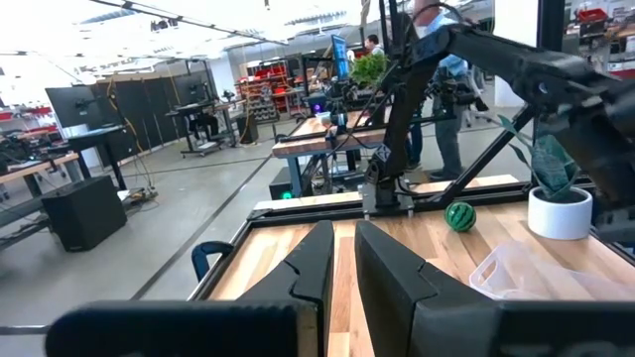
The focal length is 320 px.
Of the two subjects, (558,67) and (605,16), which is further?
(605,16)

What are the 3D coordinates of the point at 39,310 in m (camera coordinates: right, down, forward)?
(-1.900, 0.875, 2.153)

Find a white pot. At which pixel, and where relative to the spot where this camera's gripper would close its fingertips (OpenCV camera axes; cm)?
(561,210), offset (42.7, 3.3, 46.6)

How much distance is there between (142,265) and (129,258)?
0.759 feet

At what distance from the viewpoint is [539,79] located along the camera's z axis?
41.5cm

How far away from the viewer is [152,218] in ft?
11.107

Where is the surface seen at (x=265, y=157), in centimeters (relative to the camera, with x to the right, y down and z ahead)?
(-82.2, -37.1, 486.2)

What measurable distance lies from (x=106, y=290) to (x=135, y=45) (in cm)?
397.3

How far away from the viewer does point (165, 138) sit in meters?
5.208

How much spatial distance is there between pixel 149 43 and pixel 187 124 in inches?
51.02

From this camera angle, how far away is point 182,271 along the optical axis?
2339mm

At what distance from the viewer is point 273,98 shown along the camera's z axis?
5.255 metres

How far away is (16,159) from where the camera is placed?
2886 mm

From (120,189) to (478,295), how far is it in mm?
4381

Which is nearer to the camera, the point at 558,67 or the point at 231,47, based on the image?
the point at 558,67

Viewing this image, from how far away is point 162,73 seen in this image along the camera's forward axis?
16.585 ft

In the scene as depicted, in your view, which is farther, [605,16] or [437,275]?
[605,16]

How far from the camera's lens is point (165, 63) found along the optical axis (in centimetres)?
499.5
